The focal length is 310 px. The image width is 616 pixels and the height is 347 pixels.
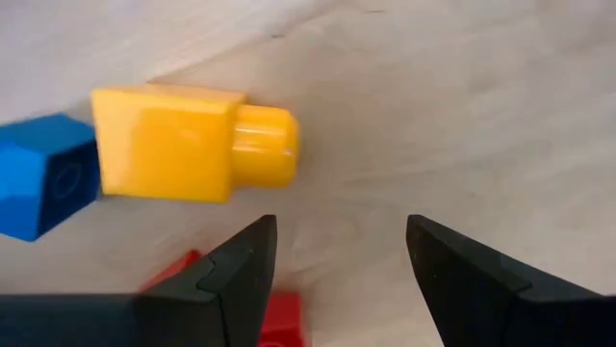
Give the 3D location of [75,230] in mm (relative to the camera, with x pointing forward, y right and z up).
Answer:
(138, -105, -24)

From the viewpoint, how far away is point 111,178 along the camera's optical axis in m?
0.098

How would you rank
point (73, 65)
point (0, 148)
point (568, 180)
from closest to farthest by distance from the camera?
1. point (0, 148)
2. point (73, 65)
3. point (568, 180)

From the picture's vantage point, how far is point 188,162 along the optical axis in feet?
0.313

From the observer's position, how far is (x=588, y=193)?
0.444 ft

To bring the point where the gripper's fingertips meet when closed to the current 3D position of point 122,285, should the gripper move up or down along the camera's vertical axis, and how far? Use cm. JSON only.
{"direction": "down", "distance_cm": 3.4}

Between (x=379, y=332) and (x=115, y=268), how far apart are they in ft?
0.442

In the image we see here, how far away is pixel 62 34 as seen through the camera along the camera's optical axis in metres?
0.108

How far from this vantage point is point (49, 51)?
4.34 inches

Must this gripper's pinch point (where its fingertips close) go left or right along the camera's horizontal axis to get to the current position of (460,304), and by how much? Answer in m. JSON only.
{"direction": "right", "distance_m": 0.025}

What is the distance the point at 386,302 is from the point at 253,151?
107 mm

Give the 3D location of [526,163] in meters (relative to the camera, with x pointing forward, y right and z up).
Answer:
(0.129, 0.091, 0.005)

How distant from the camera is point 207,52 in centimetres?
11.1

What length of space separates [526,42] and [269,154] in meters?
0.101

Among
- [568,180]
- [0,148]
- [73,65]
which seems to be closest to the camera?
[0,148]

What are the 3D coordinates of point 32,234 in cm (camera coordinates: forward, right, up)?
(10.2, -9.2, -1.9)

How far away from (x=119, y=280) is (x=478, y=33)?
0.186 m

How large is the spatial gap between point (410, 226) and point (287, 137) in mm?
48

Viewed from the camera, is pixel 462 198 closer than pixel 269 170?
No

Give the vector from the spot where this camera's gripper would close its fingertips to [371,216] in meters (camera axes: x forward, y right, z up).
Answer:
(0.028, 0.016, 0.002)

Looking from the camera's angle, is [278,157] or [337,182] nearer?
[278,157]

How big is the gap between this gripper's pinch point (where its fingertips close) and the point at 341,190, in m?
0.027

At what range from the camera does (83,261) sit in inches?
5.67

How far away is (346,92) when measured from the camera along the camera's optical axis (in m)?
0.117

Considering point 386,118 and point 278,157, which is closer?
point 278,157

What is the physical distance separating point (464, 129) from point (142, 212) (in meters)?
0.139

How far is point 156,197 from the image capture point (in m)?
0.100
